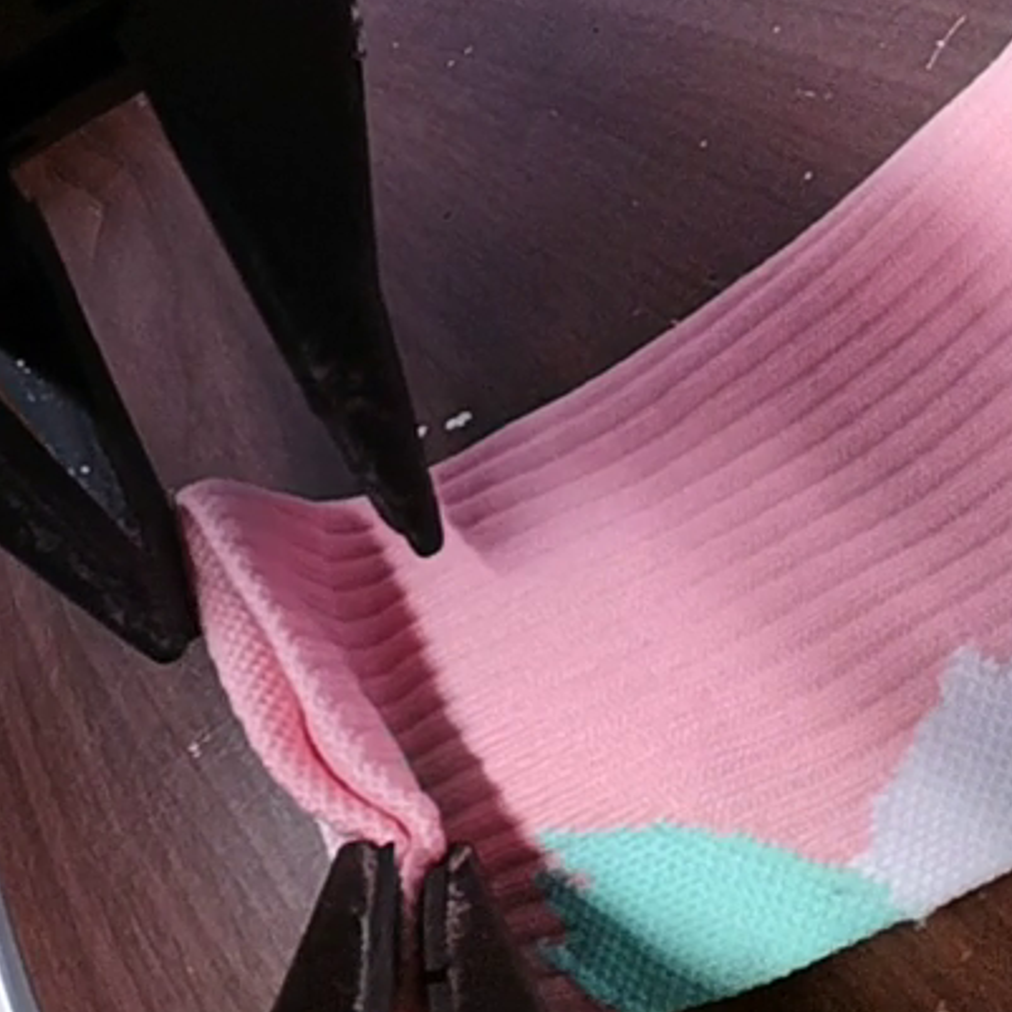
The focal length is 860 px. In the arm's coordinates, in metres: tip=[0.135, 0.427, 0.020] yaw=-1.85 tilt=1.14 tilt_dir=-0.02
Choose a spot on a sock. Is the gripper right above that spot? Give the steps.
Sock: pixel (796, 627)
Spot straight below the gripper: (451, 885)
Error right in the picture ≈ 0.049 m
Error up in the picture ≈ 0.022 m
Picture right, in the arm's axes = (cos(yaw), sin(yaw)) = (cos(-1.85), sin(-1.85)) = (-0.276, -0.961)
Picture up, in the arm's axes = (-sin(yaw), cos(yaw)) = (0.961, -0.276)
Move = error right * picture right + error up * picture up = 0.049 * (-0.276, -0.961) + 0.022 * (0.961, -0.276) = (0.008, -0.053) m
Target = tip + move = (0.135, 0.427) + (0.008, -0.053) = (0.143, 0.374) m
Distance to move = sqrt(0.008^2 + (-0.053)^2) = 0.054 m
Lined up (within 0.02 m)? 0.054 >= 0.02, so no
